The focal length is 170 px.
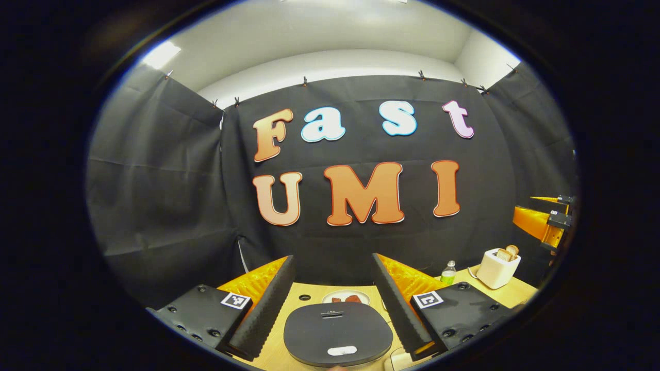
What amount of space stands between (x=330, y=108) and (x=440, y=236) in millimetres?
956

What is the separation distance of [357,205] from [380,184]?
0.154 metres

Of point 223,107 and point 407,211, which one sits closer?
point 407,211

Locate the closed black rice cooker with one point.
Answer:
[337, 332]

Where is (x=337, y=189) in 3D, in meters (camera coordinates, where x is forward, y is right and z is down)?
(0.779, 0.041, 0.008)

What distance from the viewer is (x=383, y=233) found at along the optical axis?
2.363ft

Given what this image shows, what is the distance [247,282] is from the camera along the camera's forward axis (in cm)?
8.7

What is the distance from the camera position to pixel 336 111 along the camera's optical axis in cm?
81.8

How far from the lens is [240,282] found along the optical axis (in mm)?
85

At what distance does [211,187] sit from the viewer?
789mm

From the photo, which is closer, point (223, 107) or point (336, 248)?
point (336, 248)

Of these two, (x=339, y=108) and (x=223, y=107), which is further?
(x=223, y=107)

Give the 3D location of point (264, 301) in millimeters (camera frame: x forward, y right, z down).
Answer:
(68, -37, 74)

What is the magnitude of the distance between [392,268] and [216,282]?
38.85 inches

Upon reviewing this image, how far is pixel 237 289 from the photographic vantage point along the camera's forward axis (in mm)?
75

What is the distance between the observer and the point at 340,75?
94.0cm

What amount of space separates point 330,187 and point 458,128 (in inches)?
31.35

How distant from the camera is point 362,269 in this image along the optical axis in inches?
29.03
